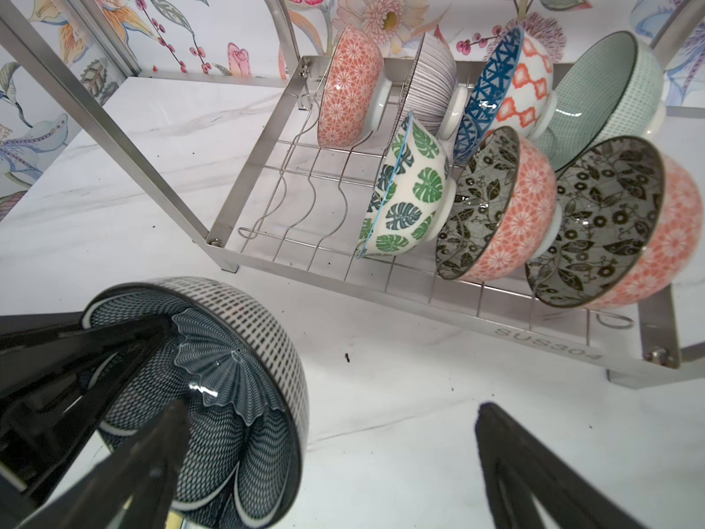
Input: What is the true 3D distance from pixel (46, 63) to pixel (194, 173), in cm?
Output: 29.0 cm
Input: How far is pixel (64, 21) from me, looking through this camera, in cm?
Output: 47.0 cm
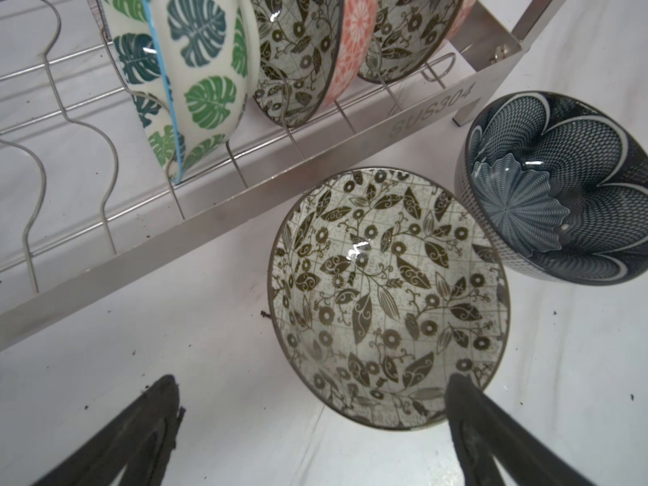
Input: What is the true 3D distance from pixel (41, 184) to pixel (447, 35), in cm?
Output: 28.1 cm
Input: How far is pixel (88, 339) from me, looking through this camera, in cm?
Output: 16.3 cm
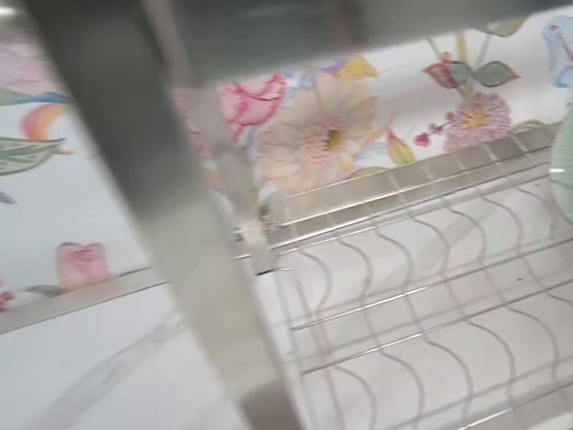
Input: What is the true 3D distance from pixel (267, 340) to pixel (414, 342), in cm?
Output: 29.1 cm
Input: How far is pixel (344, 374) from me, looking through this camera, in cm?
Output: 42.2 cm
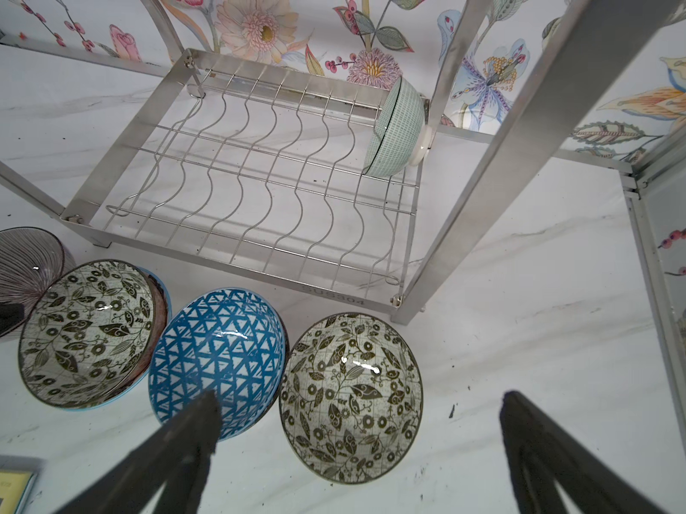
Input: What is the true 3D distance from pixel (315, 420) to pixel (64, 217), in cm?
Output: 32.4 cm
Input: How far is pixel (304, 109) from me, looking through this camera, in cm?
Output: 44.3 cm
